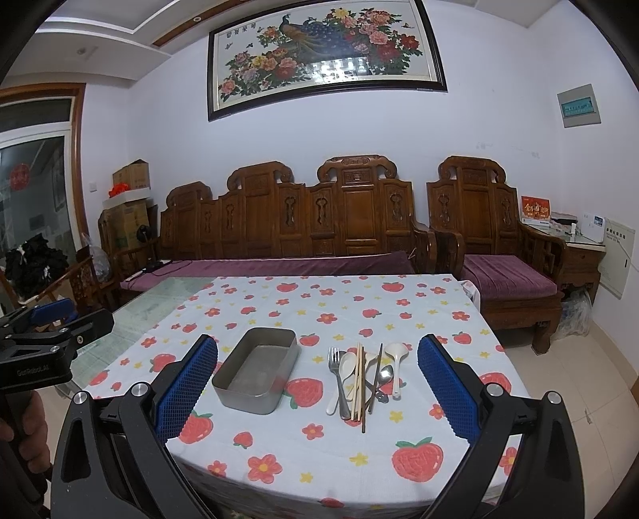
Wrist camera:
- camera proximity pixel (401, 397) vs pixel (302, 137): pixel (401, 397)
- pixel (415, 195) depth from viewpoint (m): 1.50
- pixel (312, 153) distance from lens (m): 1.57
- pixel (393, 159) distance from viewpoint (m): 1.46
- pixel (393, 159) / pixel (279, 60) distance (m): 1.16
